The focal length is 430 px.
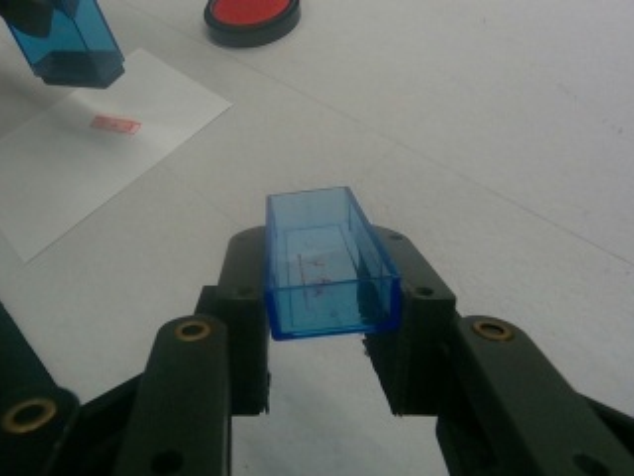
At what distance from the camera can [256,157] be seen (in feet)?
0.78

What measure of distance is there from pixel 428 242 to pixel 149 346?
13.3 centimetres

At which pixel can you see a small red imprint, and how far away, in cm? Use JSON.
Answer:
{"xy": [115, 123], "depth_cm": 26.1}

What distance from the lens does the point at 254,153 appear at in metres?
0.24

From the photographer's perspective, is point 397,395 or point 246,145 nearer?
point 397,395

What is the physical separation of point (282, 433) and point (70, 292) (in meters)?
0.12

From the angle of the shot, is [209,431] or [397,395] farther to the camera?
[397,395]

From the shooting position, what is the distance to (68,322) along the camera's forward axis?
191mm

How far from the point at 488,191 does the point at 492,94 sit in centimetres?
6.9

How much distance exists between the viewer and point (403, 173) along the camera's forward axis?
0.733ft

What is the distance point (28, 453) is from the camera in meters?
0.05

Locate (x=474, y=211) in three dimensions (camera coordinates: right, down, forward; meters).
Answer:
(0.073, -0.012, 0.208)

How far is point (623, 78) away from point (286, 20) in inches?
7.81

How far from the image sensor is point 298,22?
11.87 inches

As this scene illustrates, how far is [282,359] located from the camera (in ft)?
0.58

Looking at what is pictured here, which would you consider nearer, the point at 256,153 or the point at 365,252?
the point at 365,252

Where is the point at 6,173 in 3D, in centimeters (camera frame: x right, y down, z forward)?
(-19.0, -3.9, 24.6)

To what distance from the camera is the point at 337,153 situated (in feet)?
0.77

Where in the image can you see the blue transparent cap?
[329,264]
